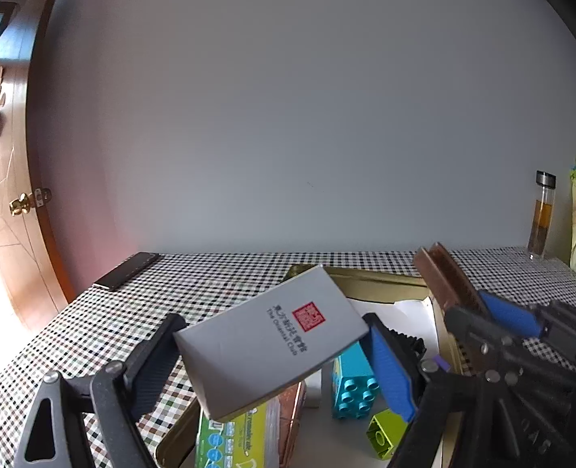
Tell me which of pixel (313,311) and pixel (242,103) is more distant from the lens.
pixel (242,103)

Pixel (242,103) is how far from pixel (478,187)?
about 51.5 cm

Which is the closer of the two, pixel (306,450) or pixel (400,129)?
pixel (306,450)

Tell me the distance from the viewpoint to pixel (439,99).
about 36.7 cm

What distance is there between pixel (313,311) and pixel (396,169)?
about 41.1 cm

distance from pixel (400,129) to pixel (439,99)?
about 11.7 cm

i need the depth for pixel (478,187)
about 41.1 cm

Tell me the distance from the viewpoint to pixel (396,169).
about 42.9 cm

